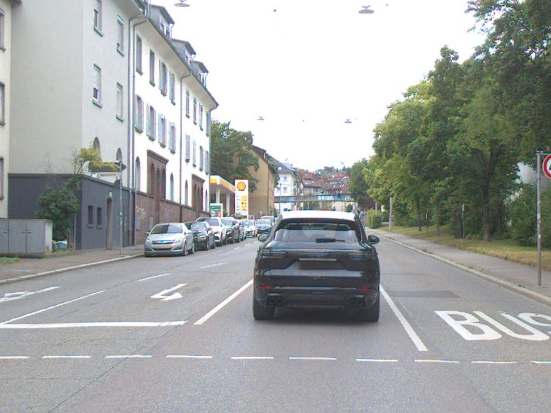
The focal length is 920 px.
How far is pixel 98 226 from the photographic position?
138 ft

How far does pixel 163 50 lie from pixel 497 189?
70.7ft

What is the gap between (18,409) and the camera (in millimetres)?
7951

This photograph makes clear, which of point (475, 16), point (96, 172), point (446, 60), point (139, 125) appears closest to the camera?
point (475, 16)

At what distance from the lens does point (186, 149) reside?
218 ft

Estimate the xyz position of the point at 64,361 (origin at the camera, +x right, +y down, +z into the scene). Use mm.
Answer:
(-2360, 1659, 10539)

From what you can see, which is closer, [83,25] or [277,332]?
[277,332]

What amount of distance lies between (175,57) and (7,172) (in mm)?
21252

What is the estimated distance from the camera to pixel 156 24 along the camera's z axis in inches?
2281

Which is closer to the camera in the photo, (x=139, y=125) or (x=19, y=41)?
(x=19, y=41)

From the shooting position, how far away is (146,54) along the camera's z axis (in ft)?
172

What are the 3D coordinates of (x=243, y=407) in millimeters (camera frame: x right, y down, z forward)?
(-265, 1608, 7716)

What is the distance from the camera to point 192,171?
69017 millimetres

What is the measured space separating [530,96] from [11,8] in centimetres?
2393

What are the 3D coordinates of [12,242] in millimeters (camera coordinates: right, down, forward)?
(-9659, 1283, 34803)

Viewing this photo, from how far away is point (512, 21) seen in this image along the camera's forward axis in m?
25.6

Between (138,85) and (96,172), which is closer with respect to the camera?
(96,172)

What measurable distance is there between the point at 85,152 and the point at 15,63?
5589 mm

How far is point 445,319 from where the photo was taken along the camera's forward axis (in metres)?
15.0

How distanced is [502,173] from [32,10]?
27278 millimetres

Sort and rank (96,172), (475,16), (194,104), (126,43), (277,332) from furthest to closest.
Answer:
(194,104)
(126,43)
(96,172)
(475,16)
(277,332)

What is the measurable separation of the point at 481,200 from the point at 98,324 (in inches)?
1348

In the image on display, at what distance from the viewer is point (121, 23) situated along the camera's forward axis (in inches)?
1834
